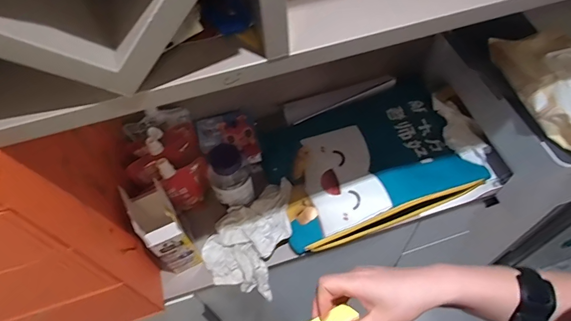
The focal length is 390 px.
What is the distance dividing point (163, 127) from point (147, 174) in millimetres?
96

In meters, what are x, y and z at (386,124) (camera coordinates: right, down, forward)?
(0.173, -0.061, 0.670)

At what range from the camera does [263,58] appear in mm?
289

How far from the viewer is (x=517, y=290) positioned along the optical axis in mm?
404

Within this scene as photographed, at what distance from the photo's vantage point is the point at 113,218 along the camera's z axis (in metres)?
0.475

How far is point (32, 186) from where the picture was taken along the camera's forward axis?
0.314 metres

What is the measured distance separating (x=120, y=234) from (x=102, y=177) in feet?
0.238

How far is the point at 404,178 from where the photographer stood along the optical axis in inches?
24.06

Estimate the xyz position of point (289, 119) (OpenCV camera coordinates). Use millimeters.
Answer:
(7, -79, 747)

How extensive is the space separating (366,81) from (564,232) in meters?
0.820

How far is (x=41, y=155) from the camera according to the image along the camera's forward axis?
33.7cm

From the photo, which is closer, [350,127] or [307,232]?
[307,232]

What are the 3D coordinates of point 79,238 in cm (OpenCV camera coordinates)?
(-19.7, 7.4, 37.2)

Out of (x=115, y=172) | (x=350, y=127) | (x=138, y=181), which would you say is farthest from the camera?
(x=350, y=127)

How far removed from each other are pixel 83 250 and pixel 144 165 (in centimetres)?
24.4

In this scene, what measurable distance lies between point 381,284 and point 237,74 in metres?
0.264

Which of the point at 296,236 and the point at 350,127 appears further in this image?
the point at 350,127

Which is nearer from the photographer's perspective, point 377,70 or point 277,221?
point 277,221

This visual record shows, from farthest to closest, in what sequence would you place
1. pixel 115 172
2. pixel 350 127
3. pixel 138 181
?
pixel 350 127 > pixel 138 181 > pixel 115 172

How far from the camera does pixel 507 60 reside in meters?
0.550

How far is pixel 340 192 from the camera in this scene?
609mm

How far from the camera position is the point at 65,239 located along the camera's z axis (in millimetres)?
345

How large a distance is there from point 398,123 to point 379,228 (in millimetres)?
187
